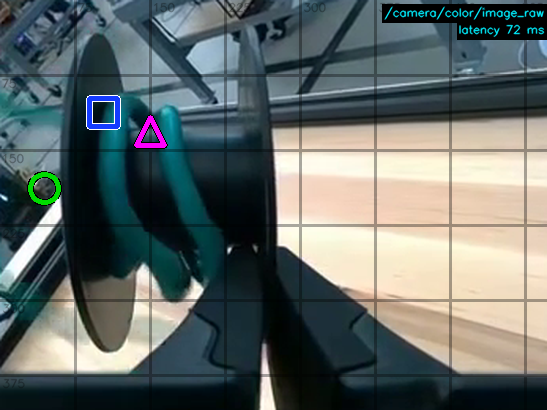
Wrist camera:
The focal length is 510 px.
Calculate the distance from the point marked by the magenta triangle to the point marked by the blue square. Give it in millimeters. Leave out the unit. 11
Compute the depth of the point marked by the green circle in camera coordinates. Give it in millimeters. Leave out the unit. 2989
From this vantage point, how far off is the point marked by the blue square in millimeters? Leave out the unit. 110
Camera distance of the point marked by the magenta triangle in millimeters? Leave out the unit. 114
